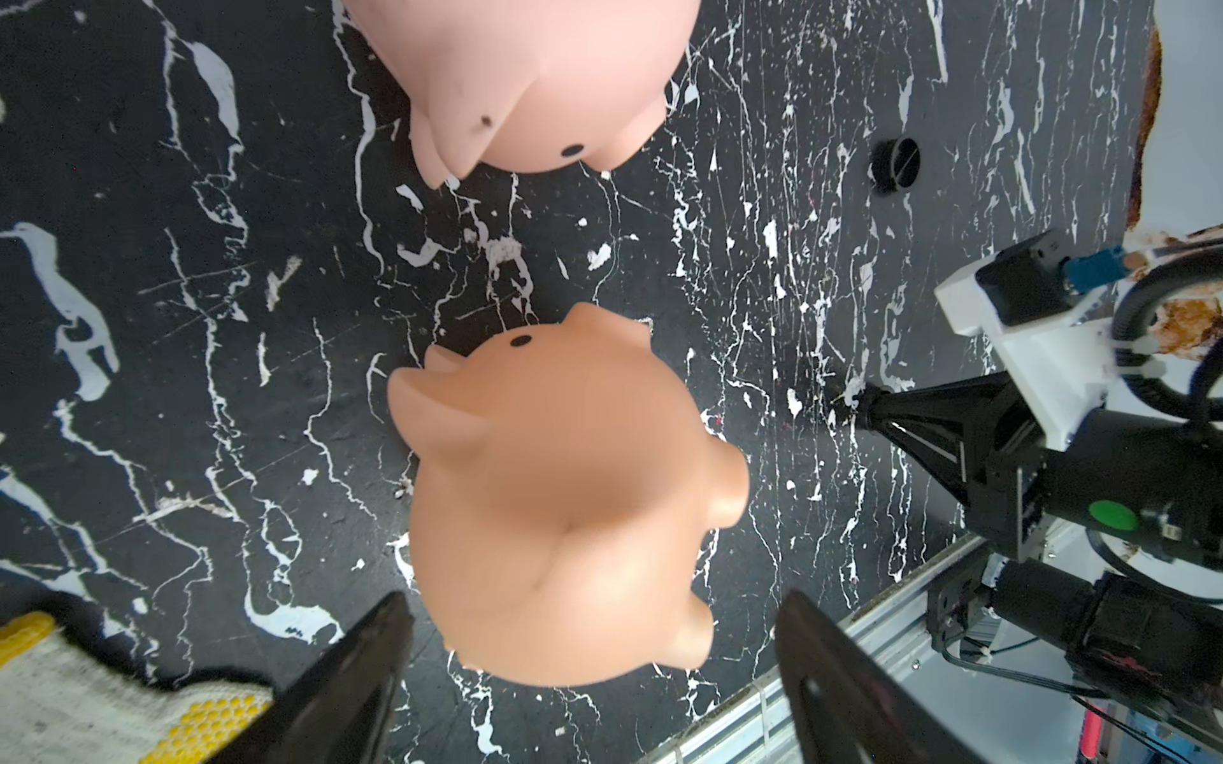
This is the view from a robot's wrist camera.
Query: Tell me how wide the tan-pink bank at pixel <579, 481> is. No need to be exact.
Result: 0.11 meters
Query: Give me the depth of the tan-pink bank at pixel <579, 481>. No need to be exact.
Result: 0.11 meters
